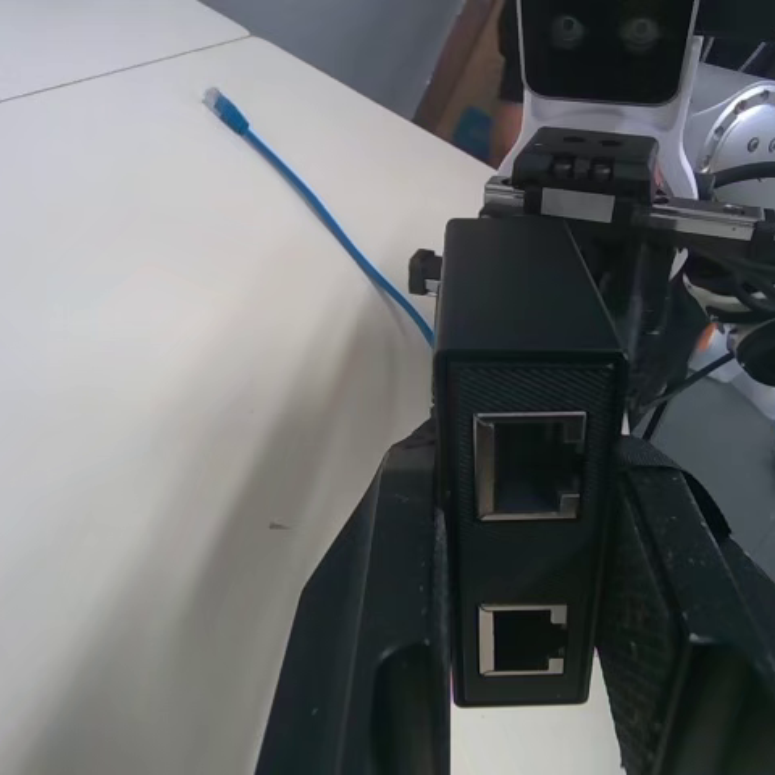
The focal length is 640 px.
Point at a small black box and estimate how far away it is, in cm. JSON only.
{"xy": [530, 359], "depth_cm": 7.1}
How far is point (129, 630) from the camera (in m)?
0.186
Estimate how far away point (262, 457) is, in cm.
25.1
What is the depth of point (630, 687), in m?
0.071
